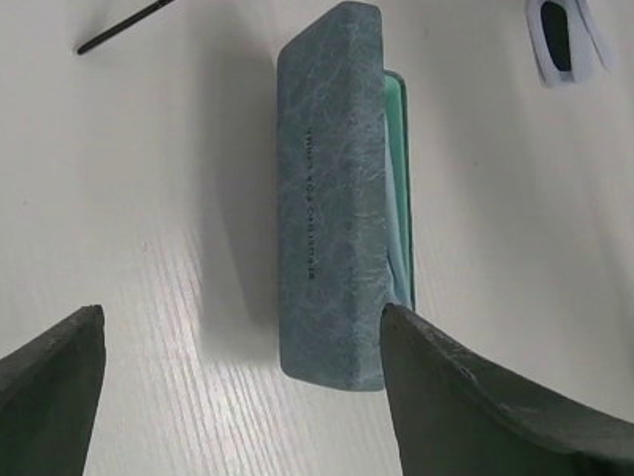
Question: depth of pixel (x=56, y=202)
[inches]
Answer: 10 in

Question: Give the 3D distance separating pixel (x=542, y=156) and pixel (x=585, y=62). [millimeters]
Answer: 89 mm

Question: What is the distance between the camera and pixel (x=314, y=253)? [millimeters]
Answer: 266 mm

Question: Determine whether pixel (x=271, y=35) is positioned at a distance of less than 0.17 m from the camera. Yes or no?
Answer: no

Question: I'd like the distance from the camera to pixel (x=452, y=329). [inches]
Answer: 15 in

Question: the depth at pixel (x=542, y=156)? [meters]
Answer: 0.43 m

